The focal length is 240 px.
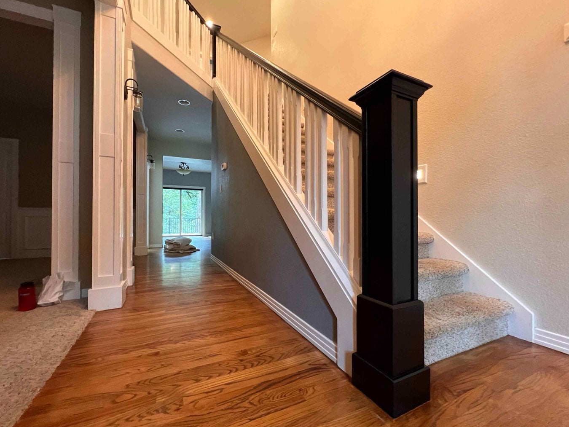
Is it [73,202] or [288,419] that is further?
[73,202]

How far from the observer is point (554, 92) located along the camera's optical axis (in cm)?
124

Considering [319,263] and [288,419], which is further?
[319,263]

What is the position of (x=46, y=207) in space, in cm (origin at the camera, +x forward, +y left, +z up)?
(375, 379, 9)

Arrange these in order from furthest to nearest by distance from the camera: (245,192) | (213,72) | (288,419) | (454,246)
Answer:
(213,72) → (245,192) → (454,246) → (288,419)

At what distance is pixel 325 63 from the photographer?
8.98 ft

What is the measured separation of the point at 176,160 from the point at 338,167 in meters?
6.22

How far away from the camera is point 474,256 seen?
1516 mm

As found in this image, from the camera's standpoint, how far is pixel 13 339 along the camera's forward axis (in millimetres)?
1145

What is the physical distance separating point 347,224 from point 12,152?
5.09 meters

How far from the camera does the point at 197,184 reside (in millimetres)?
8642

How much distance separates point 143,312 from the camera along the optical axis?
1.55m

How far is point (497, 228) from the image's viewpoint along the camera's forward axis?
142cm

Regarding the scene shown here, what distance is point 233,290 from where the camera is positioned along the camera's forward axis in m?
2.07

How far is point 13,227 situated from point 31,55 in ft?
8.35

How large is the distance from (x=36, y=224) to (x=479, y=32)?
18.5 feet

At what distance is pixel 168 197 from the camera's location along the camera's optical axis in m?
8.55

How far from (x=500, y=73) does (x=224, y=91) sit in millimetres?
2459

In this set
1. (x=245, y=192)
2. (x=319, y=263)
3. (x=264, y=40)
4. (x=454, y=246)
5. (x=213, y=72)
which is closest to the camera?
(x=319, y=263)

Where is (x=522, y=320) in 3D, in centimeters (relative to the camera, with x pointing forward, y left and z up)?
(130, -124, -56)

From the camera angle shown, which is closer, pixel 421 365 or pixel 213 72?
pixel 421 365

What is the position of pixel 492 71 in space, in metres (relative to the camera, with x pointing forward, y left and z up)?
(1.47, -1.20, 0.82)

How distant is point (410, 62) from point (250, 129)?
4.38ft
